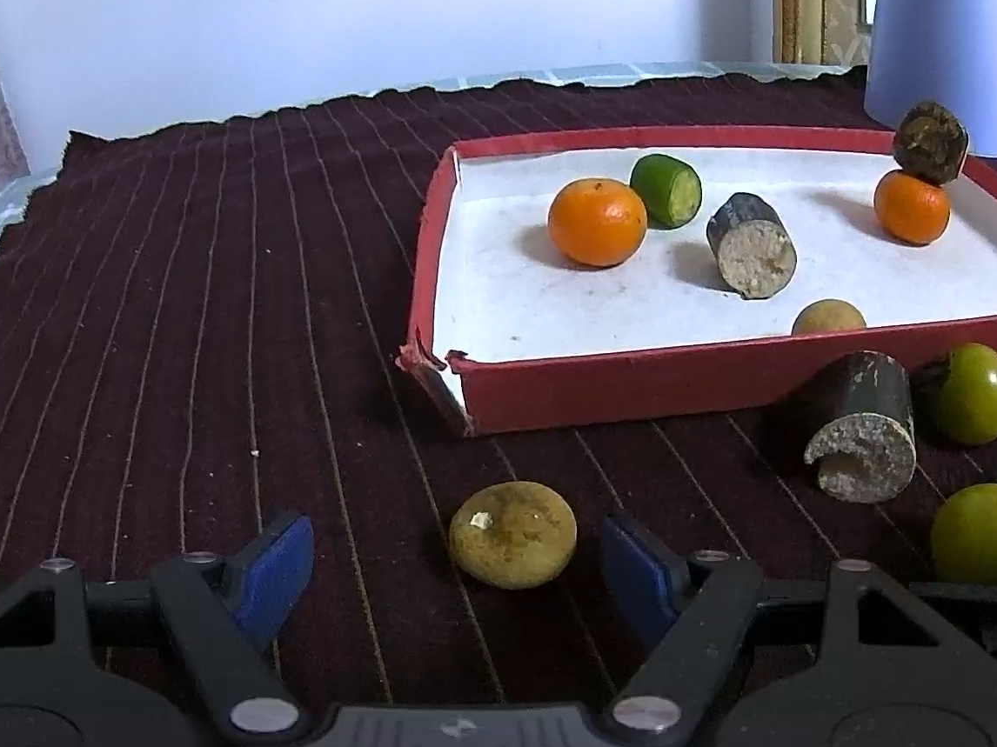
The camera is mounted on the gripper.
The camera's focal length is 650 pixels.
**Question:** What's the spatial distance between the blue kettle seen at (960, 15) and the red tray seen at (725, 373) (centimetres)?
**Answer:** 43.7 cm

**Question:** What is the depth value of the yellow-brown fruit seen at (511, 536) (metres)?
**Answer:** The depth is 0.147 m.

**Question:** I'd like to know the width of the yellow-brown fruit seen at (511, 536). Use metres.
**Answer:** About 0.031 m, judging by the image.

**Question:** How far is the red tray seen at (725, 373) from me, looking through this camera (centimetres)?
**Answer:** I'd estimate 17.9 cm.

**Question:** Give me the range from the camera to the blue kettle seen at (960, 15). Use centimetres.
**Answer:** 33.1 cm from the camera.

